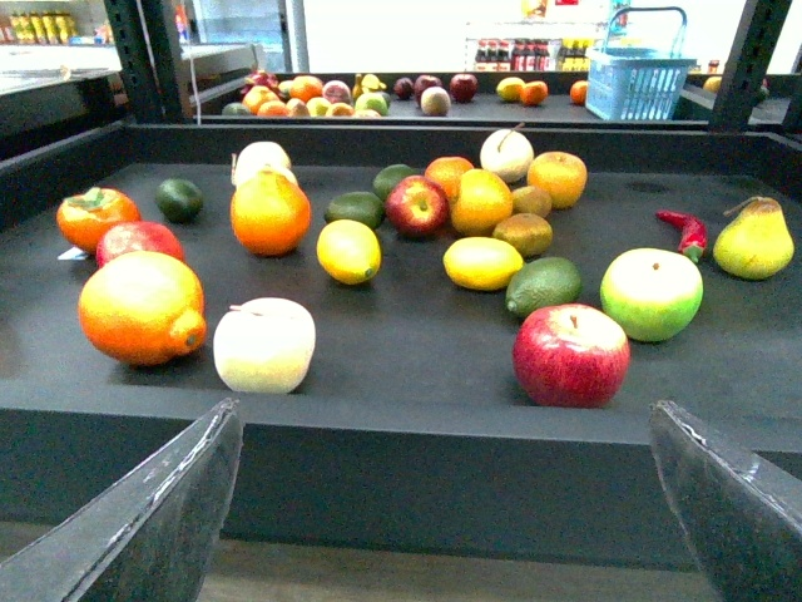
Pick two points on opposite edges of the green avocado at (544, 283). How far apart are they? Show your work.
True size: about 7.8 cm
Opposite edges: (505, 297), (579, 272)
Apparent size = sqrt((579 - 505)^2 + (297 - 272)^2) = 78 px
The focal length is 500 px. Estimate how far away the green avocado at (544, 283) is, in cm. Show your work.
Depth = focal length * true size / apparent size = 500 * 7.8 / 78 = 50.0 cm
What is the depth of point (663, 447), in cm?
9.6
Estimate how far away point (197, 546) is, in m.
0.08
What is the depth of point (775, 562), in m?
0.07
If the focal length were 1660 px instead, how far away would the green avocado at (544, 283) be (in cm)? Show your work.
Depth = focal length * true size / apparent size = 1660 * 7.8 / 78 = 166.0 cm
